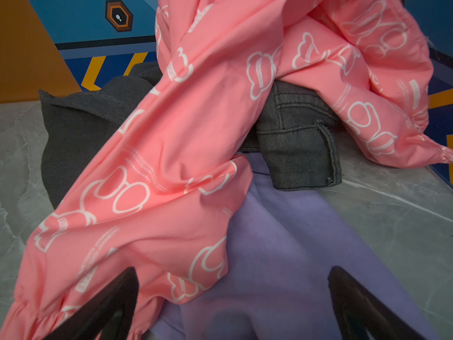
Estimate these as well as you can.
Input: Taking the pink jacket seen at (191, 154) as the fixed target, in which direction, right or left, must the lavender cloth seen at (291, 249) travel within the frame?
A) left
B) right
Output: A
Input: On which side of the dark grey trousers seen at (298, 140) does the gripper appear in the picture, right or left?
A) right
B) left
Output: B
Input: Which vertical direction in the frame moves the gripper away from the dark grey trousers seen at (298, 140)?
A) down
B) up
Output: A
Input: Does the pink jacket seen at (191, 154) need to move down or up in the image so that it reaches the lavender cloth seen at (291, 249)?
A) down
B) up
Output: A
